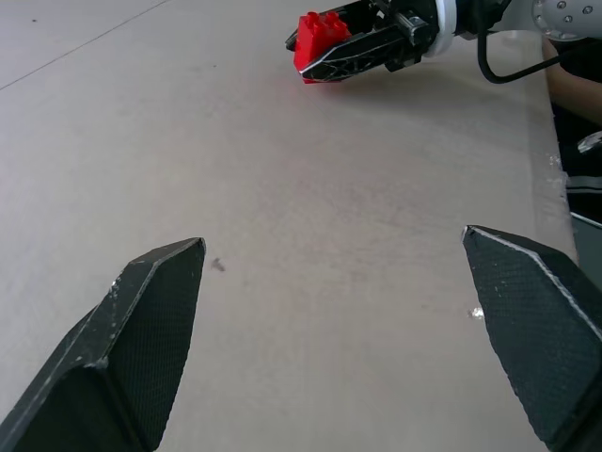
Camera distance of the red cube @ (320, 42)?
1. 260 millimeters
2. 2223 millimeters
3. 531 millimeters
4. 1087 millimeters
1
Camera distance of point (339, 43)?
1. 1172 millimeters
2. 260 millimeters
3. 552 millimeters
2
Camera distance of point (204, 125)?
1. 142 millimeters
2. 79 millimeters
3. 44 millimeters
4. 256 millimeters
4
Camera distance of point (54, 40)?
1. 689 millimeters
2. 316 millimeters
2
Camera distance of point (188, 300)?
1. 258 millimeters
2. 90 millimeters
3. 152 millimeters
2
